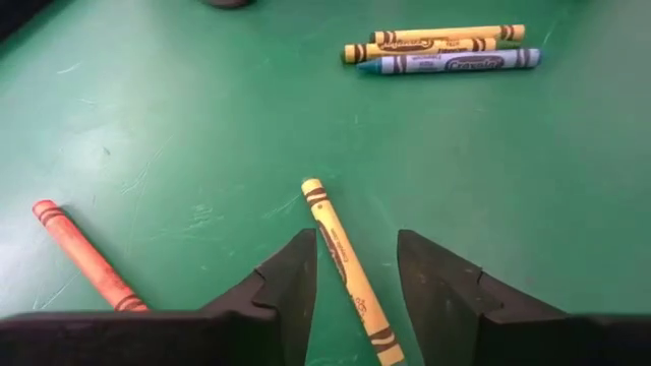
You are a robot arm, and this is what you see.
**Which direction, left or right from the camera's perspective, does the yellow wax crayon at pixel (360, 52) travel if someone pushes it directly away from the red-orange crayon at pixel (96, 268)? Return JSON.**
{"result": "right"}

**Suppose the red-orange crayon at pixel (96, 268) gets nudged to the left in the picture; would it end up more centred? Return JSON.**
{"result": "no"}

